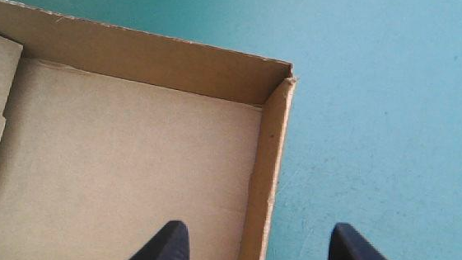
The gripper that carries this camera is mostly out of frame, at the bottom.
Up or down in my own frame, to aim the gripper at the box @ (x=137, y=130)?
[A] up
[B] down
B
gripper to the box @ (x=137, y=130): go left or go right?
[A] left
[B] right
A
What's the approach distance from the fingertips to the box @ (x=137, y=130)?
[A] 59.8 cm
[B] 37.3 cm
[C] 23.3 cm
C
